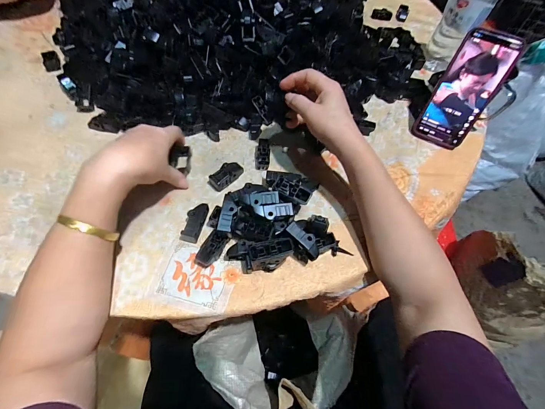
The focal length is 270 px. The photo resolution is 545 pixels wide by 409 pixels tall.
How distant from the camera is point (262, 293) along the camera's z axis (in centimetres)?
31.8

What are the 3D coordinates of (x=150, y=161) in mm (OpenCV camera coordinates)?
(-129, -46, 286)

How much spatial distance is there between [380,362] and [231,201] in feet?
1.252

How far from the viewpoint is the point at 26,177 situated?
1.203 feet

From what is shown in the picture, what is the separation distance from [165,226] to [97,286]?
100mm

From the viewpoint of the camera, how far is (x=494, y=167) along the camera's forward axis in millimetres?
781

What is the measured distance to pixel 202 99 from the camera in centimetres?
41.2

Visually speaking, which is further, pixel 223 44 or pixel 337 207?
pixel 223 44

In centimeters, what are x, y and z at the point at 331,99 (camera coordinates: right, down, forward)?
(6.9, -12.2, 31.6)

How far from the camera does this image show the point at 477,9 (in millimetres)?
429

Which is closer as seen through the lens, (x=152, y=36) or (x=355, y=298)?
(x=152, y=36)

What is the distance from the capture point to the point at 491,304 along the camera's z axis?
60.0cm

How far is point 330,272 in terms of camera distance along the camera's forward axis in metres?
0.335

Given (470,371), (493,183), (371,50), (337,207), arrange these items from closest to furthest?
(470,371)
(337,207)
(371,50)
(493,183)

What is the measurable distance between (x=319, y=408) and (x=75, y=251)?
40.8 cm

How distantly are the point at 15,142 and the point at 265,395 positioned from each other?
0.548 m

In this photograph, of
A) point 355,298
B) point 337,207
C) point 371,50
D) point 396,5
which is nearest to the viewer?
point 337,207

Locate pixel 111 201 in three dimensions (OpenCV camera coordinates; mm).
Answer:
(-157, -3, 263)

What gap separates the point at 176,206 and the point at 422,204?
34.4 centimetres

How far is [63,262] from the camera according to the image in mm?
251

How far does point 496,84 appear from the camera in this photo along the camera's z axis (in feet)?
1.242

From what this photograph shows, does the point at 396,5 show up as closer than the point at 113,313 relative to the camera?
No

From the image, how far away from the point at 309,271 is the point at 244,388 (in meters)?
0.270
